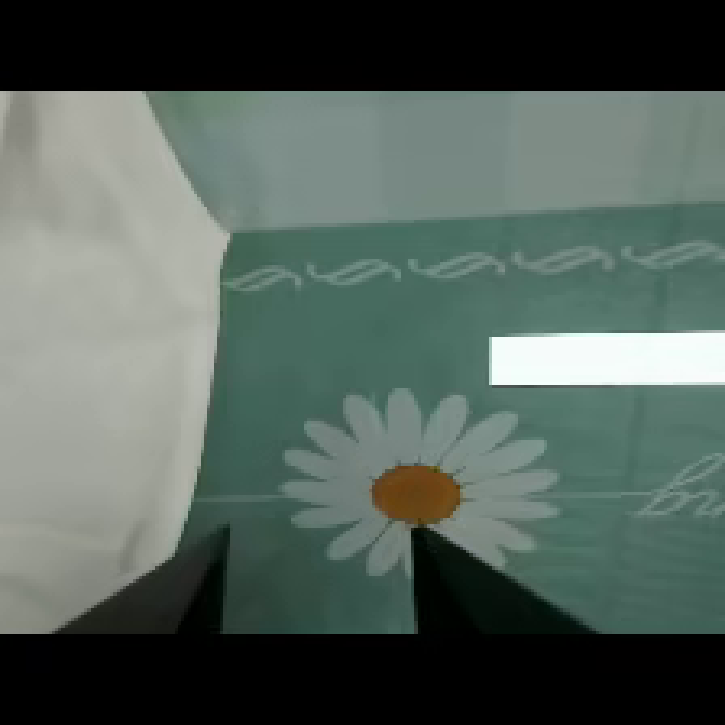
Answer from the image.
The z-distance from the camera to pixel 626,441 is 30.8 centimetres.
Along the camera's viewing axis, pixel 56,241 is 27.4 centimetres out.
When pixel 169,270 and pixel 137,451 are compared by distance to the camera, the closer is pixel 169,270.
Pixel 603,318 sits 27.7 centimetres from the camera.
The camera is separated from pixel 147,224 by 26.7 centimetres.
